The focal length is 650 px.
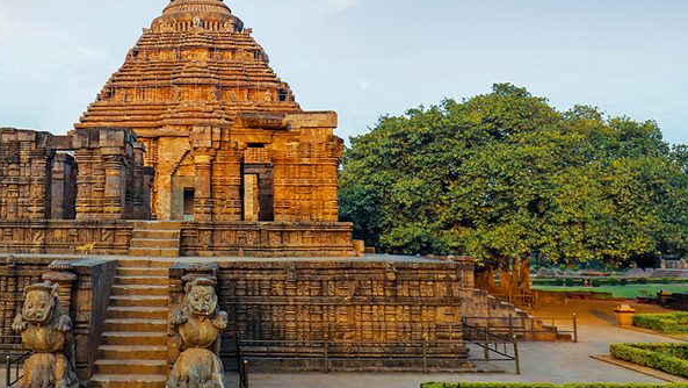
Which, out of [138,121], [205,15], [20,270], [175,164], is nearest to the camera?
[20,270]

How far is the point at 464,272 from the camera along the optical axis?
1931cm

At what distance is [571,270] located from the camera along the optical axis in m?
55.3

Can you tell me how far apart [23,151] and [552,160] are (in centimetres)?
1910

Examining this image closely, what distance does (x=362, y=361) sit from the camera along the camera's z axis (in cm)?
1456

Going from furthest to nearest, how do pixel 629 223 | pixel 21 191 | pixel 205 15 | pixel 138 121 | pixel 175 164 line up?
pixel 205 15, pixel 138 121, pixel 629 223, pixel 175 164, pixel 21 191

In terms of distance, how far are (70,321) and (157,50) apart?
35270 mm

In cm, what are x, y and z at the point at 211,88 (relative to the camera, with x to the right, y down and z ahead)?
(-804, -635, 3851)

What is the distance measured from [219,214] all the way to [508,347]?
8.77 metres

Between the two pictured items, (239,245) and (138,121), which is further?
(138,121)

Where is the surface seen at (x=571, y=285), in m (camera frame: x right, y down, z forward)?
(13.13, 5.34, 44.22)

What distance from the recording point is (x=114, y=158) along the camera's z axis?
1864 centimetres

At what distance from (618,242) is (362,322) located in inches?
585

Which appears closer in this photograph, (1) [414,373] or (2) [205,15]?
(1) [414,373]

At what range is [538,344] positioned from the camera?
20.1 meters

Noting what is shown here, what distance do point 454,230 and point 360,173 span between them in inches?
205

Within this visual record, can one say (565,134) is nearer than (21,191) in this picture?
No

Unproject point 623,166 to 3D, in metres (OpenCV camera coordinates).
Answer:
(10.49, -1.19, 28.63)

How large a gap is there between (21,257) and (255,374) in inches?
233

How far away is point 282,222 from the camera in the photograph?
18.9 metres

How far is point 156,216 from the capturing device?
2870cm

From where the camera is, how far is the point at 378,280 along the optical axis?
14968 millimetres

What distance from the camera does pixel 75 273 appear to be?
34.3ft
